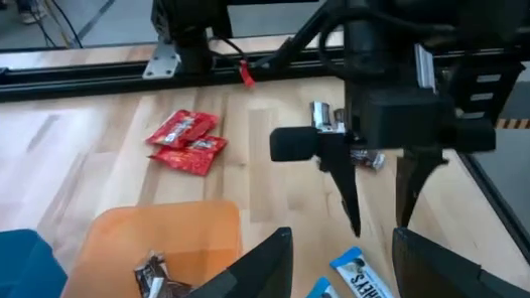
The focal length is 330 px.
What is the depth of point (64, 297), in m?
0.235
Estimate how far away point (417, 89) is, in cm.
22.8
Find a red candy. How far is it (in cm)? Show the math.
Pixel: (186, 125)
Endpoints: (157, 143), (206, 112)
Span in the image = sqrt((206 - 157)^2 + (143 - 112)^2) = 58 px
Actual span ≈ 8.5 cm
Depth = focal length * actual span / span in the image = 330 * 8.5 / 58 = 48.4 cm
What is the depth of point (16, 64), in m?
0.588
